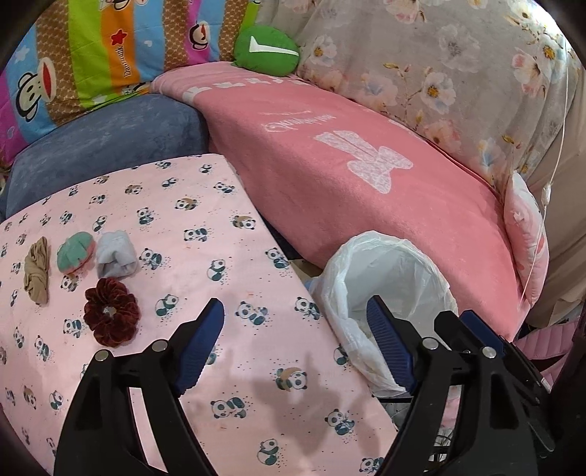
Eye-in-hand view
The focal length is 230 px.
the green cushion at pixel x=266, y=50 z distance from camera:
85 centimeters
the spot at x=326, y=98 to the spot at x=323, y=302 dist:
86 centimeters
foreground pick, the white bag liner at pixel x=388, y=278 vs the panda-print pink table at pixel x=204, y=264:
the panda-print pink table
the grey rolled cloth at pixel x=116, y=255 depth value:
21 centimeters
